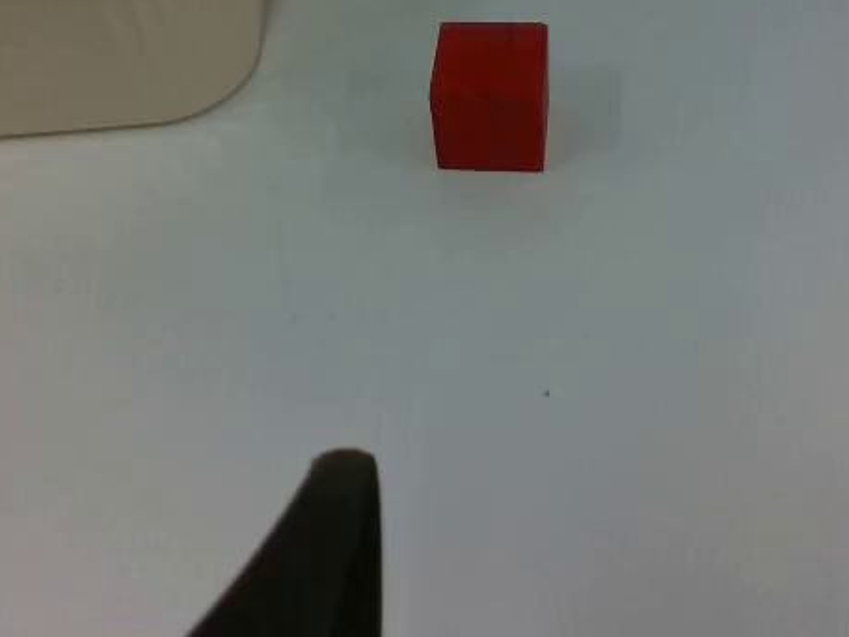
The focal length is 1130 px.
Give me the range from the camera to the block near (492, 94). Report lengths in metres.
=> Approximately 0.475 metres.
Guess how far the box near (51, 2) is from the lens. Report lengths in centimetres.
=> Approximately 48.4 centimetres.
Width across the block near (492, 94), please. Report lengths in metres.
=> Approximately 0.049 metres.
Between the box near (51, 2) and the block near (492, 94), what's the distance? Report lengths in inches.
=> Approximately 7.5 inches.
